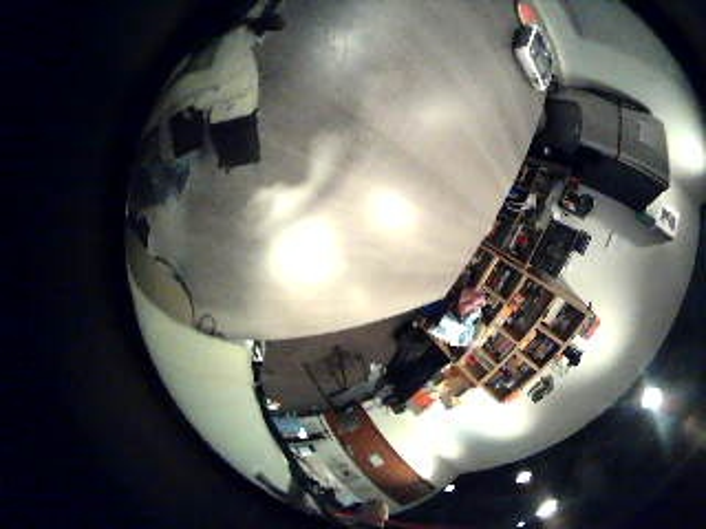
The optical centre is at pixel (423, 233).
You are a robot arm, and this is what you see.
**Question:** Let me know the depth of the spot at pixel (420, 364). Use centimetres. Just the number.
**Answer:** 189

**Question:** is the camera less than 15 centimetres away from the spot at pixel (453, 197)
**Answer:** No.

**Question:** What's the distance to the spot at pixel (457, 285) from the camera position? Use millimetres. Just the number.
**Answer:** 2042

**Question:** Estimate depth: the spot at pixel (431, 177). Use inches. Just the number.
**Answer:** 10

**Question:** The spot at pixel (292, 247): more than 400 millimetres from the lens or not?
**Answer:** No.

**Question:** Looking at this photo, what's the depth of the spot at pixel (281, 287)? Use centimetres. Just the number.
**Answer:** 18

